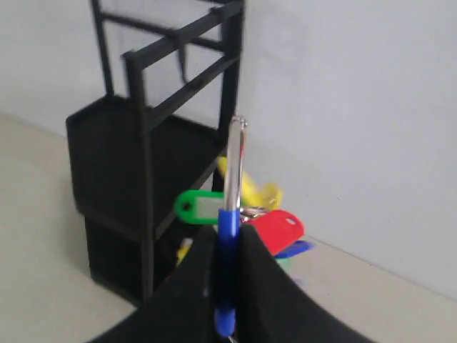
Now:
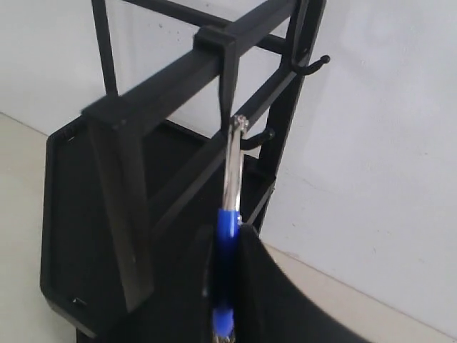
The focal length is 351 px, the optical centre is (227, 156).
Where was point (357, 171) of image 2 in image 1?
[283, 135]
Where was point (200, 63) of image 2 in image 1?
[166, 42]
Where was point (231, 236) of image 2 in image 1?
on the gripper
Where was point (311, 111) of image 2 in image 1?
[249, 95]
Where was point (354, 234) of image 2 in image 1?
[288, 186]
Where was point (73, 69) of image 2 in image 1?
[76, 76]
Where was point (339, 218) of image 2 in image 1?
[277, 174]
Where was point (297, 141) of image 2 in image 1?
[242, 118]
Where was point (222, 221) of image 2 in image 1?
on the gripper
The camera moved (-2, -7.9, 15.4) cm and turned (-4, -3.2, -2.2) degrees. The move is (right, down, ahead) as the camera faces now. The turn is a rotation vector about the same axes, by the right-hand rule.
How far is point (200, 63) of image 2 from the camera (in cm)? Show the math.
Same point in image 1: (166, 42)
Lens distortion: small
Corrected for the turn = (166, 42) rotated by (4, 3.2, 2.2) degrees = (190, 13)
Parallax in y = 13 - 63 = -50 px
Pixels from centre = 13 - 156 = -143 px
Depth = (focal length × move down - pixels from centre × move ahead) / parallax = (351 × (-7.9) - (-143) × 15.4) / (-50) = (-2772.9 - (-2202.2)) / (-50) = -570.7 / (-50) = 11.4 cm
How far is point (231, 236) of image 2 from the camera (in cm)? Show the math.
Same point in image 1: it moves with the camera, so can't triangulate
Depth by eye ≈ 10.4 cm
